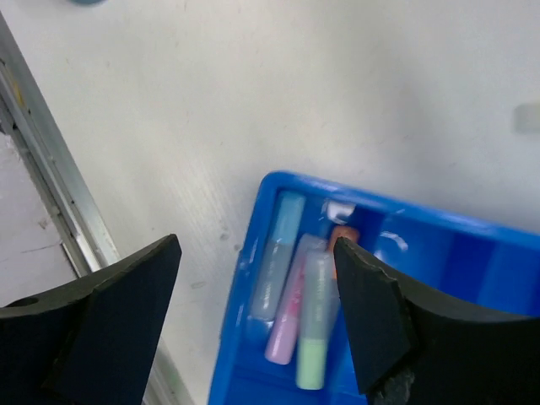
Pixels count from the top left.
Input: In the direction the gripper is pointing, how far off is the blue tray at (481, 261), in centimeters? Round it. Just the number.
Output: 4
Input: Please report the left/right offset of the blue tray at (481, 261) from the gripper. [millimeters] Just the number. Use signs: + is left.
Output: -163
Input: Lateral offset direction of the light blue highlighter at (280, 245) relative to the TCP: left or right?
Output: right
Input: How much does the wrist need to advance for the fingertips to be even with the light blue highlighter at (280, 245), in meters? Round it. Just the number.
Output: 0.06
